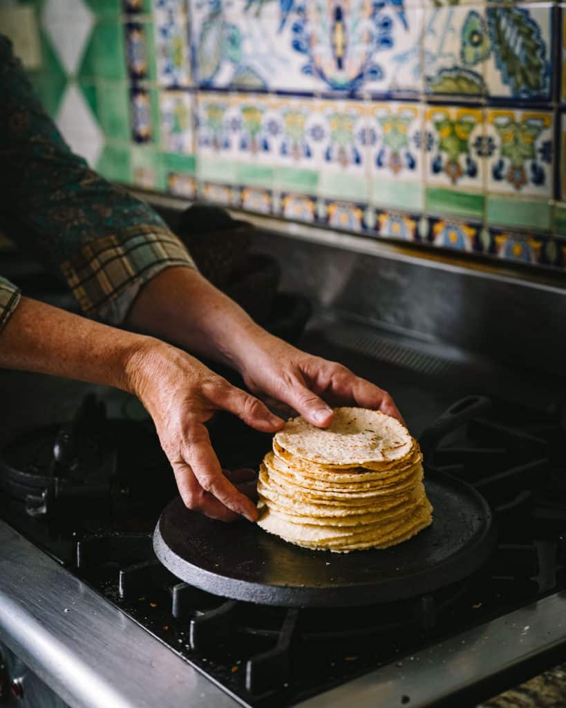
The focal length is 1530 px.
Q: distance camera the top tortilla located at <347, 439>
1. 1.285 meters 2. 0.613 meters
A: 1. 1.285 meters
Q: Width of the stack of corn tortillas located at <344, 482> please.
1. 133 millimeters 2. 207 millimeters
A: 1. 133 millimeters
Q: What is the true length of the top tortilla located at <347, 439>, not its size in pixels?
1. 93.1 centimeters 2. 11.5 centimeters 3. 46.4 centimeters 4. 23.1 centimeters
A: 2. 11.5 centimeters
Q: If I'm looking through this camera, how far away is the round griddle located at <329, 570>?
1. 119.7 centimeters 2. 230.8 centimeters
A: 1. 119.7 centimeters
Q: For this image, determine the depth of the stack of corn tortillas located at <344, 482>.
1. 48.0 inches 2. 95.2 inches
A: 1. 48.0 inches
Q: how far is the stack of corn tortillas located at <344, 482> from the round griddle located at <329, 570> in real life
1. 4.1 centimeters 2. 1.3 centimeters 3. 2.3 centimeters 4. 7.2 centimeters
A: 4. 7.2 centimeters
